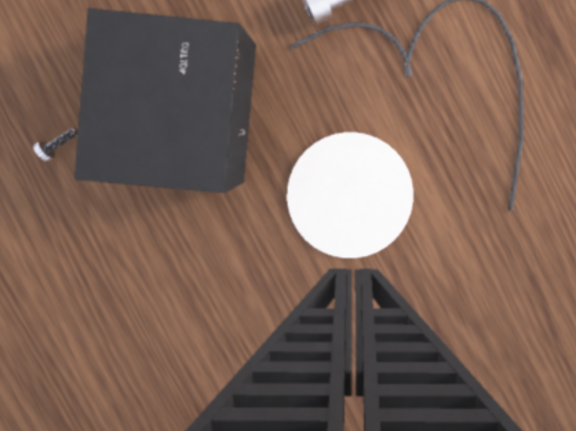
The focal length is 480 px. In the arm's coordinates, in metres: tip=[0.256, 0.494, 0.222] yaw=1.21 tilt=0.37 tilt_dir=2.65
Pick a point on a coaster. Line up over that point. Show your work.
Coaster: at (350, 194)
Spot straight below the gripper: (337, 185)
Offset right in the image: about 0.009 m
Offset up in the image: about -0.007 m
Image right, in the arm's axes = (cos(yaw), sin(yaw)) = (cos(1.21), sin(1.21)) = (0.353, 0.936)
Image up, in the arm's axes = (-sin(yaw), cos(yaw)) = (-0.936, 0.353)
Move = offset right * image right + offset up * image up = 0.009 * (0.353, 0.936) + (-0.007) * (-0.936, 0.353) = (0.010, 0.006) m
Target = tip + move = (0.256, 0.494) + (0.010, 0.006) = (0.266, 0.500) m
Length of the move = sqrt(0.010^2 + 0.006^2) = 0.012 m
Lined up already (within 0.02 m)? 0.012 < 0.02, so yes
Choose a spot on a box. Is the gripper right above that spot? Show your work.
Box: at (164, 101)
Spot straight below the gripper: (337, 185)
Offset right in the image: about -0.102 m
Offset up in the image: about 0.055 m
Image right, in the arm's axes = (cos(yaw), sin(yaw)) = (cos(1.21), sin(1.21)) = (0.353, 0.936)
Image up, in the arm's axes = (-sin(yaw), cos(yaw)) = (-0.936, 0.353)
Move = offset right * image right + offset up * image up = -0.102 * (0.353, 0.936) + 0.055 * (-0.936, 0.353) = (-0.087, -0.076) m
Target = tip + move = (0.256, 0.494) + (-0.087, -0.076) = (0.169, 0.418) m
Length of the move = sqrt((-0.087)^2 + (-0.076)^2) = 0.116 m
Lined up (within 0.02 m)? 0.116 >= 0.02, so no
